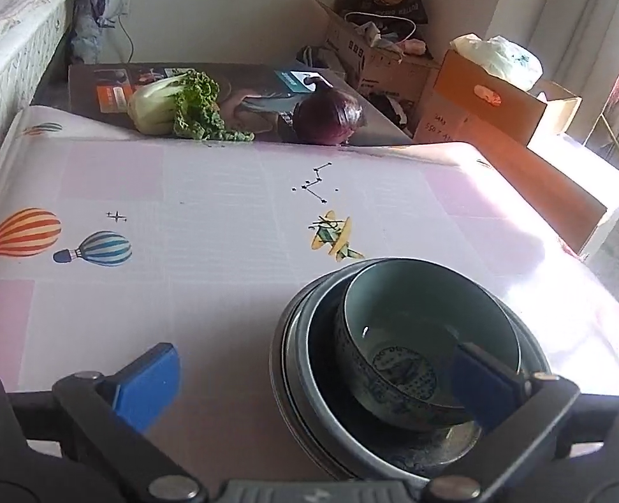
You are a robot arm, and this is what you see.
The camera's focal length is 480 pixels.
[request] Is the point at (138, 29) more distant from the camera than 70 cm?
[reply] Yep.
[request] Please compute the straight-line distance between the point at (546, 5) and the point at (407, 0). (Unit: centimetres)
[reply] Roughly 54.6 cm.
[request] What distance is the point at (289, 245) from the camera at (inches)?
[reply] About 16.4 in.
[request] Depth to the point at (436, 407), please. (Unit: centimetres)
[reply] It's about 22.6 cm away.
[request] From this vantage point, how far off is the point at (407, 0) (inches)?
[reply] 64.8 in.
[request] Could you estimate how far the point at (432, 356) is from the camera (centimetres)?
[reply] 31.6 cm, roughly.
